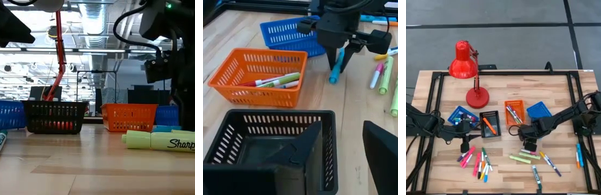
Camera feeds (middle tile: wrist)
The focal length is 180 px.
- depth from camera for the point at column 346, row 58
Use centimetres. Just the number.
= 34.6
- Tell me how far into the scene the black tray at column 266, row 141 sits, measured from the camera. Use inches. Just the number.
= 11.3
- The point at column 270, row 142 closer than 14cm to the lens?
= No
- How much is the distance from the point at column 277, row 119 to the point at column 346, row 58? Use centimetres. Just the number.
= 18.6
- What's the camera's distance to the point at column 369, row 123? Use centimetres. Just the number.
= 9.7
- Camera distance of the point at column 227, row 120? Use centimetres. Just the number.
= 25.9
